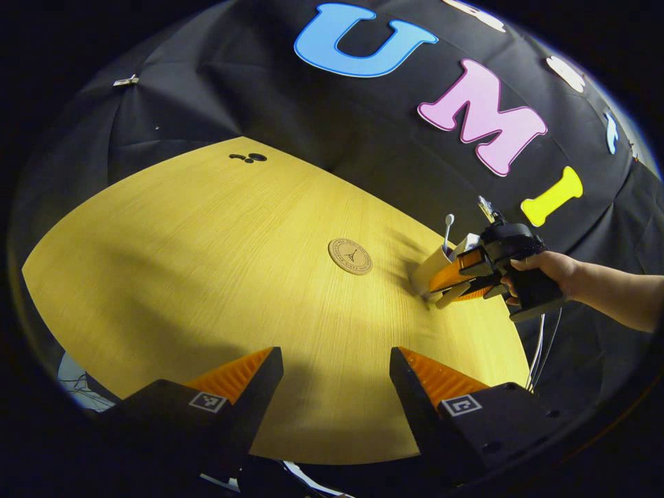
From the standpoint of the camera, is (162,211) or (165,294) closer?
(165,294)

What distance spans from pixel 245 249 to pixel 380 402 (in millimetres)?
298

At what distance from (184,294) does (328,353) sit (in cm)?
18.6

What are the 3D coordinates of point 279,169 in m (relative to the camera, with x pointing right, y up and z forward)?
(-0.141, 0.243, 0.547)

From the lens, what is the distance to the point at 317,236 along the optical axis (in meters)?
0.41

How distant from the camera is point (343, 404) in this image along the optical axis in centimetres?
18.9

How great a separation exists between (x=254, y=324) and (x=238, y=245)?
5.30 inches

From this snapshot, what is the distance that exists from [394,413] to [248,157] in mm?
684

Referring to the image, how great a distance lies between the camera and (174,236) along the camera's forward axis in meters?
0.25

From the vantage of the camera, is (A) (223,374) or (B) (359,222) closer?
(A) (223,374)

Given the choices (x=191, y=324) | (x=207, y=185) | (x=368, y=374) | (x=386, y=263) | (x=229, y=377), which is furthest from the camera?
(x=386, y=263)

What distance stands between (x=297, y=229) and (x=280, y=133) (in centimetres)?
43.2

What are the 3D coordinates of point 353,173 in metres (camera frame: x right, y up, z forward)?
(0.066, 0.271, 0.658)

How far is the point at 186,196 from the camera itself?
0.31m

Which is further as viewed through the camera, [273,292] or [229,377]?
[273,292]

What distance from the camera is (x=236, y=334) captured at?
0.675ft

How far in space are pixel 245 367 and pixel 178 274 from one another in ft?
0.59

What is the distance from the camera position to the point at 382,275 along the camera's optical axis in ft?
1.34

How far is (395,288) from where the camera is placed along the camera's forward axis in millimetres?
398

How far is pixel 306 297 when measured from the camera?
0.29 metres

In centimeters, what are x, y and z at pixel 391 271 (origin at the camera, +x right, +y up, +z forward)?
(12.1, -5.1, 43.3)

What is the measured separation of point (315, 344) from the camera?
24.2cm

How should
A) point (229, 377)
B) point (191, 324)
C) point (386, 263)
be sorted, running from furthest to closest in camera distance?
point (386, 263) → point (191, 324) → point (229, 377)
